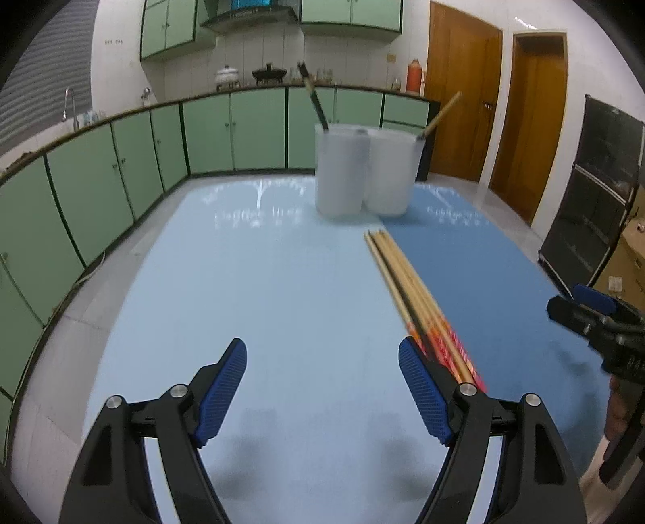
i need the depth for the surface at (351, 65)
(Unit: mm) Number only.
1677

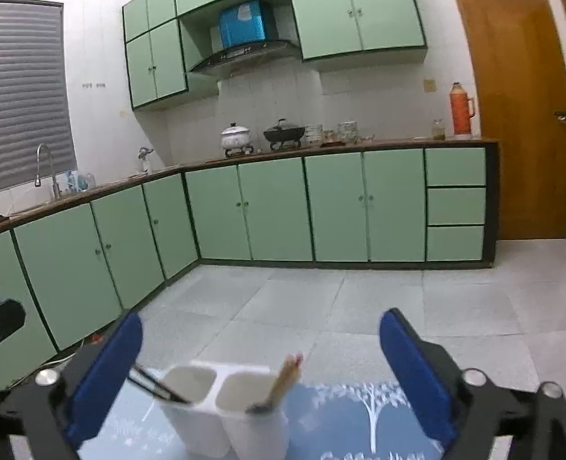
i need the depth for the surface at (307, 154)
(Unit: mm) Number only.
1881

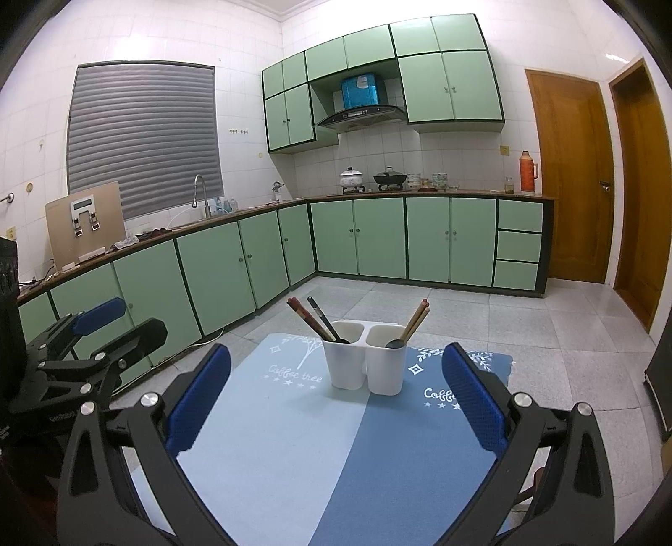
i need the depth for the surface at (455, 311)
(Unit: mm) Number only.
1659

